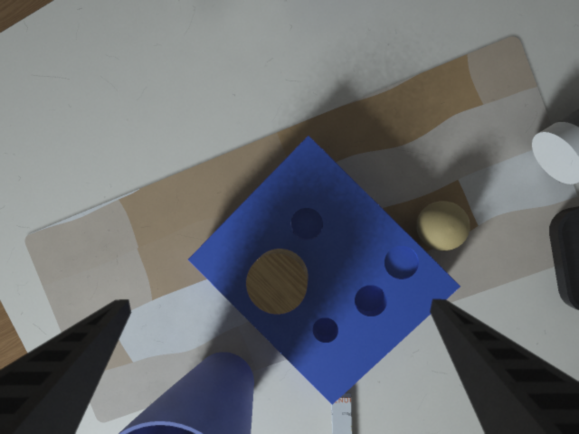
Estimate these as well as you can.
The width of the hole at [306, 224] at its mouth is 3 centimetres.
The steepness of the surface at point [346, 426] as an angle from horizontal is 0°.
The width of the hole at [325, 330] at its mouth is 2 centimetres.
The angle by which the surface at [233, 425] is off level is 83°.
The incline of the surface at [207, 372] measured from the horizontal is 82°.
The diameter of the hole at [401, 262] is 3 centimetres.
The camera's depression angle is 85°.
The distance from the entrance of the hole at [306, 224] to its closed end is 1 centimetre.
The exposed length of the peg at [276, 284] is 3 centimetres.
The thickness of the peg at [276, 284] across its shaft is 5 centimetres.
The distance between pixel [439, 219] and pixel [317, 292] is 12 centimetres.
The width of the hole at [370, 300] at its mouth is 3 centimetres.
